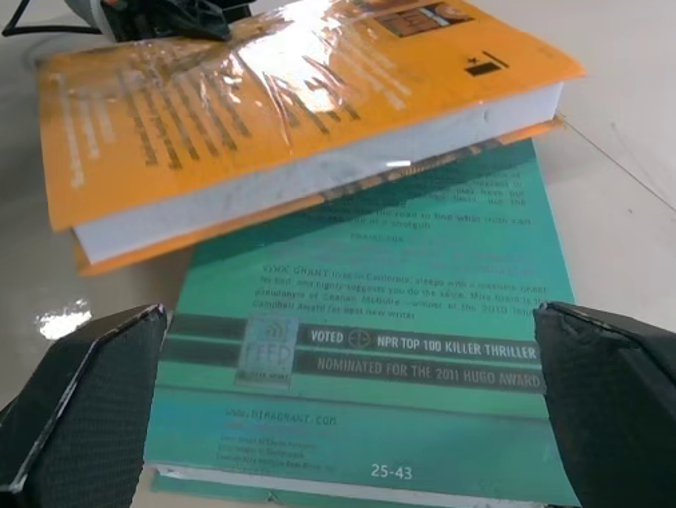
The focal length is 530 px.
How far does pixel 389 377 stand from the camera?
7.50 inches

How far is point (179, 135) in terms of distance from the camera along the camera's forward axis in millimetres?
227

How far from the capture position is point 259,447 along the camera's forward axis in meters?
0.173

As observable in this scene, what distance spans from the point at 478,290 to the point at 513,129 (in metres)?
0.090

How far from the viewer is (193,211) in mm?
209

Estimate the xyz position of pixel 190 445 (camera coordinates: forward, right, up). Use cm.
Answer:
(17.4, -5.0, -6.5)

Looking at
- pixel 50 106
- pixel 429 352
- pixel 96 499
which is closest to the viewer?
pixel 96 499

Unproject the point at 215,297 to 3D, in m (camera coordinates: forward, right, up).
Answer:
(0.214, -0.051, -0.018)

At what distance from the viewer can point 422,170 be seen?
262mm

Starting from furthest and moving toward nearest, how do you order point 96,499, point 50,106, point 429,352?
1. point 50,106
2. point 429,352
3. point 96,499

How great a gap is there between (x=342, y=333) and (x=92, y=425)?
140mm

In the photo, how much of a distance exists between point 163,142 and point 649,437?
20.7 centimetres

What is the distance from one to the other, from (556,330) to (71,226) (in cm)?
16.9

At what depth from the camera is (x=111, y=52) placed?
0.945ft

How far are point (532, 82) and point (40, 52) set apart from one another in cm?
38.6

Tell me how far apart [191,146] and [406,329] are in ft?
0.386

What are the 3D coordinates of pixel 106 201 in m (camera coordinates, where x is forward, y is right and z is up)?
(0.198, -0.090, 0.020)

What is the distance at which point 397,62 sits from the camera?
0.264 metres

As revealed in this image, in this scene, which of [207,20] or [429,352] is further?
[207,20]

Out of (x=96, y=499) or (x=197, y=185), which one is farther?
(x=197, y=185)

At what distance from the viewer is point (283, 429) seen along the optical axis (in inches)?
6.98

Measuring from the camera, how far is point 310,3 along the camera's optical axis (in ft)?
1.061
